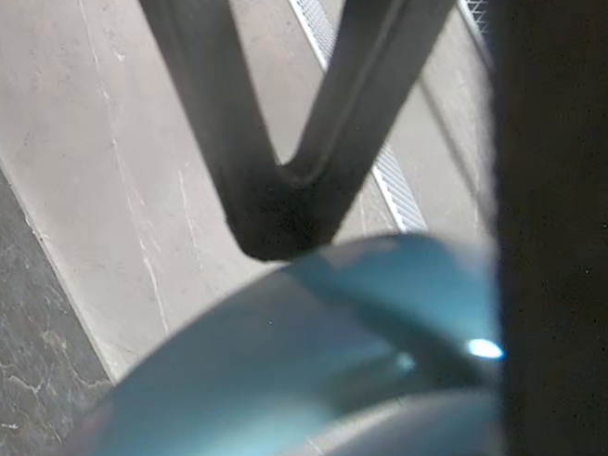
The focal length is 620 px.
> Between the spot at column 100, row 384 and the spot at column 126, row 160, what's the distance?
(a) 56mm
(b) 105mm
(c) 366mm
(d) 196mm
(d) 196mm
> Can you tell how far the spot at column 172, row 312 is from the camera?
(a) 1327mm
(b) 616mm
(b) 616mm
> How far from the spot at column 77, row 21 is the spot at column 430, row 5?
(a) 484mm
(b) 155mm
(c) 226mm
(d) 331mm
(a) 484mm
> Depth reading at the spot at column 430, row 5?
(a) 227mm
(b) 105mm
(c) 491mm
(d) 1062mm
(b) 105mm
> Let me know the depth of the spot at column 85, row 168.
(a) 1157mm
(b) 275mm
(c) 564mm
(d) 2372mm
(c) 564mm
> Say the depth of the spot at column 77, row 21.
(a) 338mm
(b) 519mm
(b) 519mm
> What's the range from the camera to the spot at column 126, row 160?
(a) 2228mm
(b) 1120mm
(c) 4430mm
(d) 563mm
(d) 563mm
